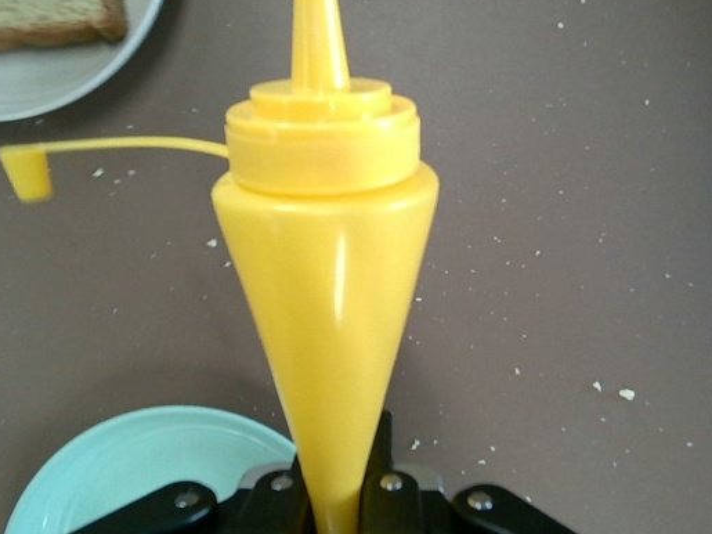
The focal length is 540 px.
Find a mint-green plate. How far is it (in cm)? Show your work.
Location: (140, 451)
Opposite edges: (17, 504), (267, 429)
Size in the image = sqrt((267 - 17)**2 + (504 - 429)**2) = 261 px
Physical size ~ 13.7 cm
Depth = focal length * physical size / size in the image = 540 * 13.7 / 261 = 28.3 cm
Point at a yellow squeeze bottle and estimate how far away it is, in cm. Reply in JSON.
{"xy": [324, 199], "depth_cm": 9.4}
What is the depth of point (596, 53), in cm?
29.5
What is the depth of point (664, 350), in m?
0.300
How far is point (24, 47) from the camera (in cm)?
28.9
